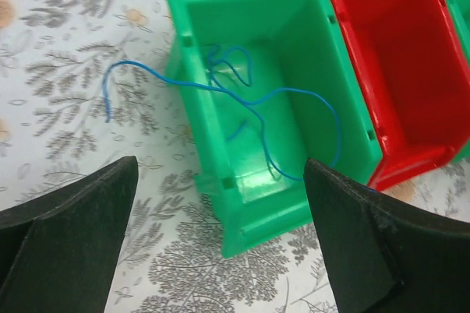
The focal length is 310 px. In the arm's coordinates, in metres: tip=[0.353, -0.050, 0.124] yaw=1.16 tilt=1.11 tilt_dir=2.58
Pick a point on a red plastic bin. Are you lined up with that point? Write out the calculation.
Red plastic bin: pixel (419, 89)
Where the gripper would land, going straight down: (183, 176)
Error right in the image ~ 0.224 m
Error up in the image ~ 0.088 m
Image right, in the arm's axes = (cos(yaw), sin(yaw)) = (cos(1.16), sin(1.16)) = (0.399, 0.917)
Image up, in the arm's axes = (-sin(yaw), cos(yaw)) = (-0.917, 0.399)
Move = error right * image right + error up * image up = 0.224 * (0.399, 0.917) + 0.088 * (-0.917, 0.399) = (0.009, 0.241) m
Target = tip + move = (0.353, -0.050) + (0.009, 0.241) = (0.362, 0.191) m
Distance to move = sqrt(0.009**2 + 0.241**2) = 0.241 m
Lined up (within 0.02 m)? 0.241 >= 0.02, so no
